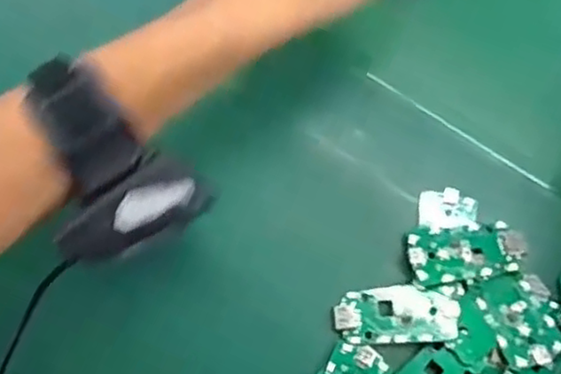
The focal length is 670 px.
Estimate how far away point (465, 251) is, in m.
0.362
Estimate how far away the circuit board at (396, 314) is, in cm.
36.2
